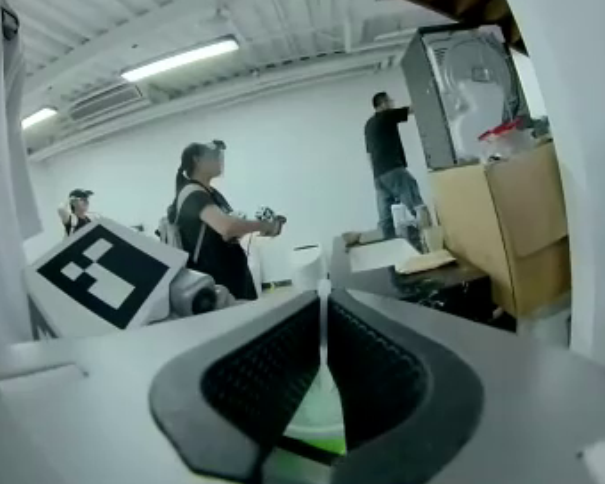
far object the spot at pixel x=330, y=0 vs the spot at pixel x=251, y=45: spot at pixel x=251, y=45
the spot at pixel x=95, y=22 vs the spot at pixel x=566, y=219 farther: spot at pixel x=95, y=22
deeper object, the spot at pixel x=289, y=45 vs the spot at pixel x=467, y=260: spot at pixel x=289, y=45
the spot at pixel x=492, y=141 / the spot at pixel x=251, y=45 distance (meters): 2.64
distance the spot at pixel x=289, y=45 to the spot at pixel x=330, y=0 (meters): 0.83
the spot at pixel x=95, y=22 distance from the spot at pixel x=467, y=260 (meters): 3.09
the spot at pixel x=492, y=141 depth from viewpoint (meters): 0.89
